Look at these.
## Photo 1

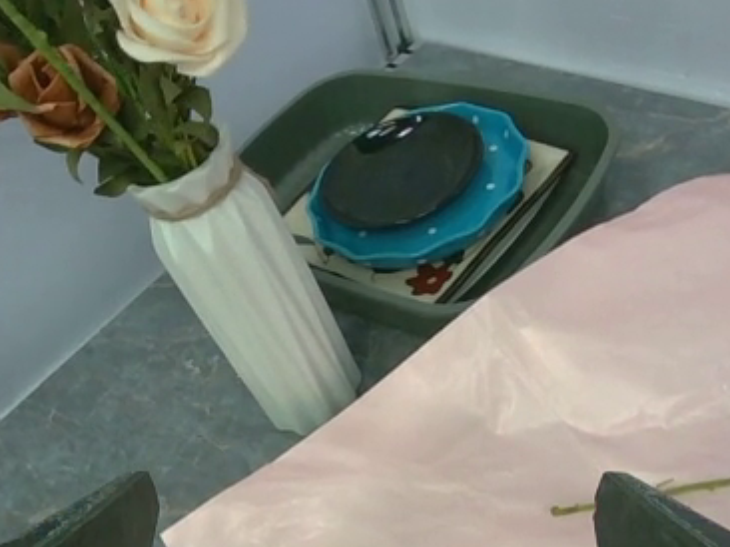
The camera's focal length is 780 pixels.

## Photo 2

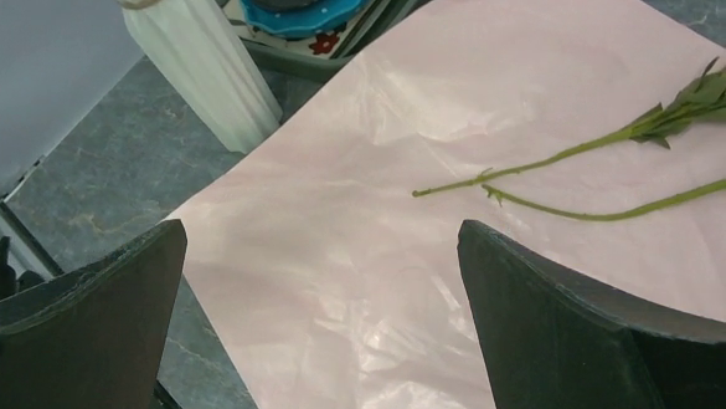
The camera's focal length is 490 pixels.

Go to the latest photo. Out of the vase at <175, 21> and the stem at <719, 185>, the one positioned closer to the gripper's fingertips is the vase.
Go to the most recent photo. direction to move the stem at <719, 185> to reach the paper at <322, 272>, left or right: left
